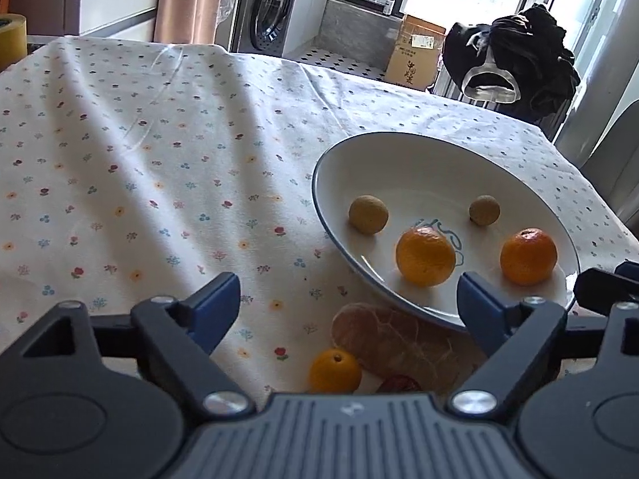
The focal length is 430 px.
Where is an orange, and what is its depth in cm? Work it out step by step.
Location: (426, 256)
Opposite edges: (402, 235), (446, 279)
Size in the image = sqrt((446 - 402)^2 + (279 - 235)^2) = 62 px
Physical size ≈ 4.1 cm
Depth = focal length * physical size / size in the image = 430 * 4.1 / 62 = 28.4 cm
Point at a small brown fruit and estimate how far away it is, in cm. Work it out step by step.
Location: (369, 215)
Opposite edges: (350, 206), (386, 223)
Size in the image = sqrt((386 - 350)^2 + (223 - 206)^2) = 40 px
Physical size ≈ 2.8 cm
Depth = focal length * physical size / size in the image = 430 * 2.8 / 40 = 30.1 cm
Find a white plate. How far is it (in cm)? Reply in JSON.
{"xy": [426, 179], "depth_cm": 36.1}
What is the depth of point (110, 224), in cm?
23.9
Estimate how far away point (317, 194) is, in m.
0.27
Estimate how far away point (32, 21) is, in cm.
76.9
